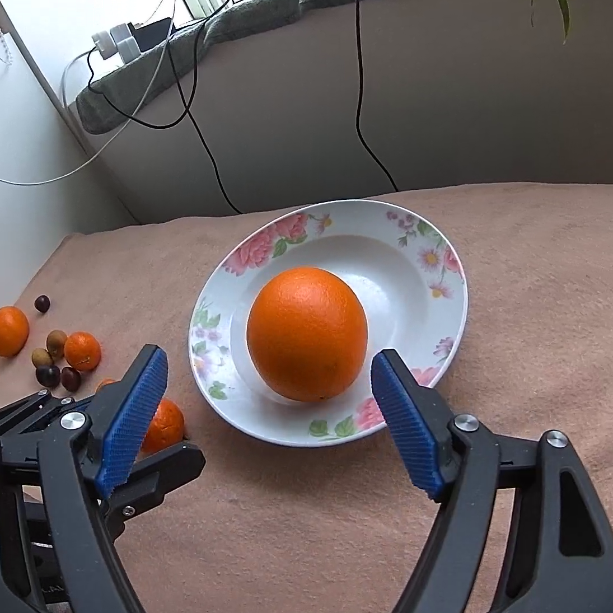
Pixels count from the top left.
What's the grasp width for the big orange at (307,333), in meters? Roughly 0.063 meters.
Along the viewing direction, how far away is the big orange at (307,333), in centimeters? About 15.7 centimeters.
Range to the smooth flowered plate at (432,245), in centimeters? Roughly 20.1 centimeters.
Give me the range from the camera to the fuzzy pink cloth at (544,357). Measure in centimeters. Roughly 14.6 centimeters.
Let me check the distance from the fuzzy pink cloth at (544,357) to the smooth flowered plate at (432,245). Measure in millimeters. They're about 102 millimeters apart.
